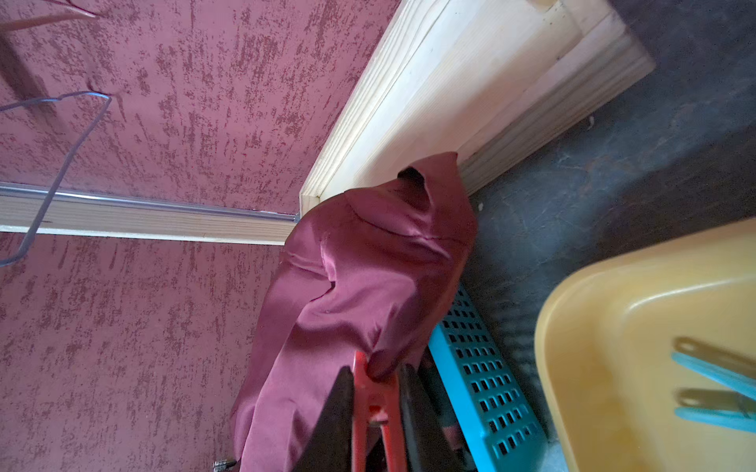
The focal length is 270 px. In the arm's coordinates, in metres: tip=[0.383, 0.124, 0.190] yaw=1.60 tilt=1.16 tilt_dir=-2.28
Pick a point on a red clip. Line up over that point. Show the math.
Red clip: at (376, 397)
Where the gripper would land: (547, 349)
Offset right in the image ~ 0.011 m (as if seen from straight overhead; perspective puts the point's pixel left of the landing spot)
Offset up in the image ~ 0.000 m
Image right, in the arm's axes = (cos(yaw), sin(yaw)) = (cos(1.60), sin(1.60)) = (-0.029, 1.000)
Image up, in the arm's axes = (-sin(yaw), cos(yaw)) = (-1.000, -0.029)
Move = offset right * image right + offset up * image up = 0.011 * (-0.029, 1.000) + 0.000 * (-1.000, -0.029) = (0.000, 0.011) m
Goal = tip + move = (0.383, 0.124) + (0.000, 0.011) = (0.383, 0.135) m
Distance to move = sqrt(0.000**2 + 0.011**2) = 0.011 m
Lined up before moving (within 0.02 m)? 0.011 < 0.02, so yes
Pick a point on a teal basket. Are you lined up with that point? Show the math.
Teal basket: at (502, 431)
Where the gripper would land: (547, 349)
Offset right in the image ~ -0.031 m
Offset up in the image ~ -0.050 m
Image right, in the arm's axes = (cos(yaw), sin(yaw)) = (cos(1.60), sin(1.60)) = (-0.029, 1.000)
Image up, in the arm's axes = (-sin(yaw), cos(yaw)) = (-1.000, -0.029)
Move = offset right * image right + offset up * image up = -0.031 * (-0.029, 1.000) + (-0.050) * (-1.000, -0.029) = (0.051, -0.030) m
Goal = tip + move = (0.383, 0.124) + (0.051, -0.030) = (0.434, 0.094) m
Distance to move = sqrt(0.051**2 + (-0.030)**2) = 0.059 m
Lined up (within 0.02 m)? 0.059 >= 0.02, so no
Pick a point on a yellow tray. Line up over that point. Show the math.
Yellow tray: at (665, 299)
Where the gripper would land: (547, 349)
Offset right in the image ~ 0.038 m
Offset up in the image ~ 0.027 m
Image right, in the arm's axes = (cos(yaw), sin(yaw)) = (cos(1.60), sin(1.60)) = (-0.029, 1.000)
Image up, in the arm's axes = (-sin(yaw), cos(yaw)) = (-1.000, -0.029)
Move = offset right * image right + offset up * image up = 0.038 * (-0.029, 1.000) + 0.027 * (-1.000, -0.029) = (-0.028, 0.037) m
Goal = tip + move = (0.383, 0.124) + (-0.028, 0.037) = (0.355, 0.161) m
Distance to move = sqrt((-0.028)**2 + 0.037**2) = 0.046 m
Lined up before moving (within 0.02 m)? 0.046 >= 0.02, so no
